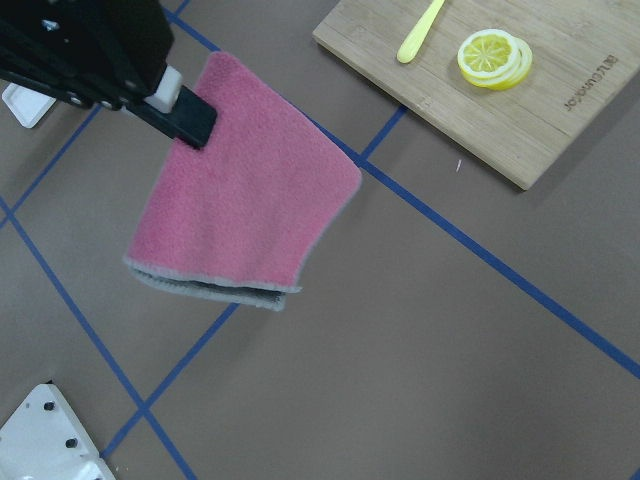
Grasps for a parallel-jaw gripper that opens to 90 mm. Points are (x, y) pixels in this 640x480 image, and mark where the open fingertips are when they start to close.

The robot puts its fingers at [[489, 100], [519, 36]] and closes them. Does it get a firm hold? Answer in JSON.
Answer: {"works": true}

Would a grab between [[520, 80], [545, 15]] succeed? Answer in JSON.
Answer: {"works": false, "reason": "finger_hits_object"}

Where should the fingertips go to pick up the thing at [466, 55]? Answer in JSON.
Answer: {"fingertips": [[450, 70], [540, 59]]}

